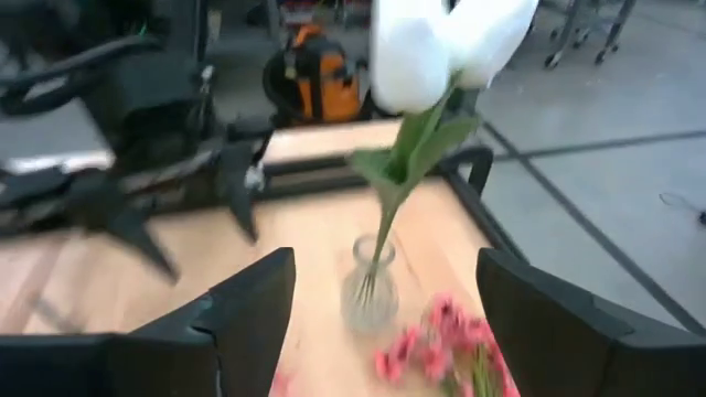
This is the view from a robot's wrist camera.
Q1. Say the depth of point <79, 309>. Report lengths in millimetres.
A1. 382 millimetres or so.

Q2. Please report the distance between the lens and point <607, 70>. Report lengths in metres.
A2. It's roughly 3.182 metres from the lens.

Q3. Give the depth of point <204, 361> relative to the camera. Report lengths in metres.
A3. It's roughly 0.054 metres from the lens.

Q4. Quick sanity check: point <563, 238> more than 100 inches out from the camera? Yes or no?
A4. No.

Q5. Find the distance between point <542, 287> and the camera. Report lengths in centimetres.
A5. I'd say 7.8 centimetres.

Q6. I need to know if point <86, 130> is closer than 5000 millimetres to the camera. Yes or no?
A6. Yes.

